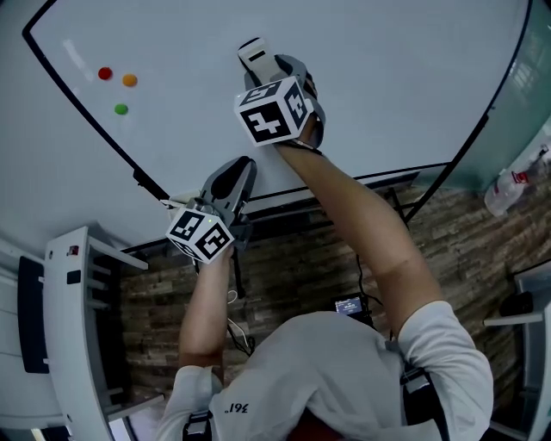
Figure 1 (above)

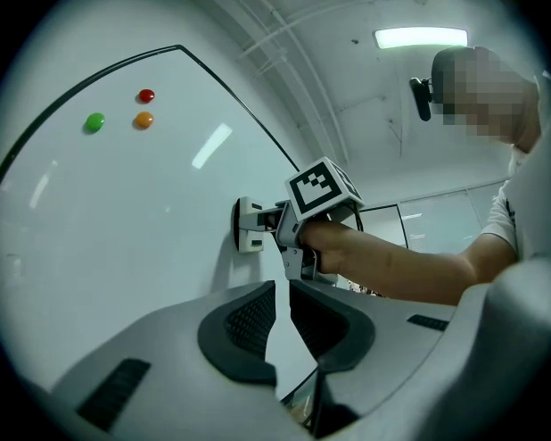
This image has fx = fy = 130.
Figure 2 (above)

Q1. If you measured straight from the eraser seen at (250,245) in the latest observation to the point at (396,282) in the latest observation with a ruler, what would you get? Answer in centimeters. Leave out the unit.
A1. 23.0

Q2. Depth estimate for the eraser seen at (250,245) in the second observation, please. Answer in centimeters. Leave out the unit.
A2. 25.3

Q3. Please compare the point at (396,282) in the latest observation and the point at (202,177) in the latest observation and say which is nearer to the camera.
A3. point at (396,282) in the latest observation

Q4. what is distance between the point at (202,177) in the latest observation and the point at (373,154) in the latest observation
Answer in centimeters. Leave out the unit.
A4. 304.1

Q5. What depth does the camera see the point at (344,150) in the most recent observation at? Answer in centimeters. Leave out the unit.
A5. 203.9

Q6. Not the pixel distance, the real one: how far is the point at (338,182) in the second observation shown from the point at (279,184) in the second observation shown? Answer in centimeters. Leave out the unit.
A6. 30.2

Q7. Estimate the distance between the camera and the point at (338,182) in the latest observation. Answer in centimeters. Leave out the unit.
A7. 13.8

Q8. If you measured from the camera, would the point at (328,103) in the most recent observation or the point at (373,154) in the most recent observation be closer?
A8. point at (328,103) in the most recent observation

